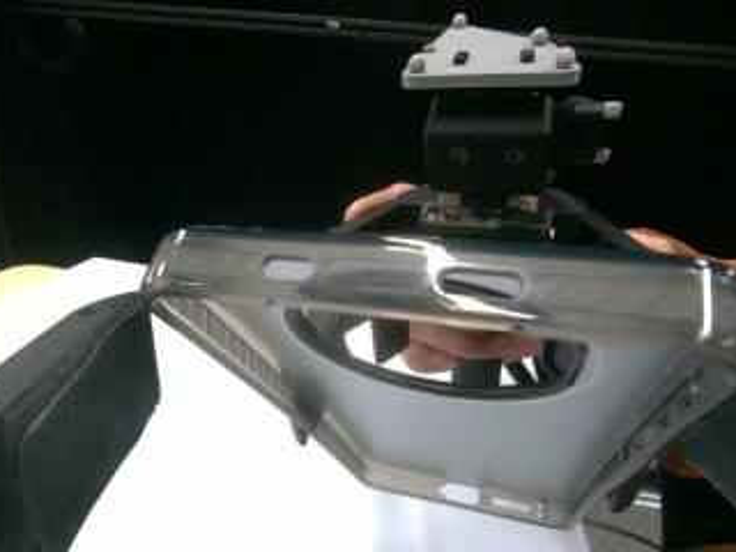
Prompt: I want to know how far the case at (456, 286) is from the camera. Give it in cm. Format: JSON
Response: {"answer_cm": 6.8}

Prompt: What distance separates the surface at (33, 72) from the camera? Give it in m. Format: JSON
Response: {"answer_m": 1.288}

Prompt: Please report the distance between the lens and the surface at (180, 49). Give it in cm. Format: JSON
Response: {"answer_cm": 122.0}

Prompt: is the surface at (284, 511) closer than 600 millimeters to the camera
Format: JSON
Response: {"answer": true}

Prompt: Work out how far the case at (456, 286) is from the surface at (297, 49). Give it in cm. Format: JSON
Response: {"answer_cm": 124.5}

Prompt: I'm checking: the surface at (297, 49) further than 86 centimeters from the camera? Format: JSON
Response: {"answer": true}

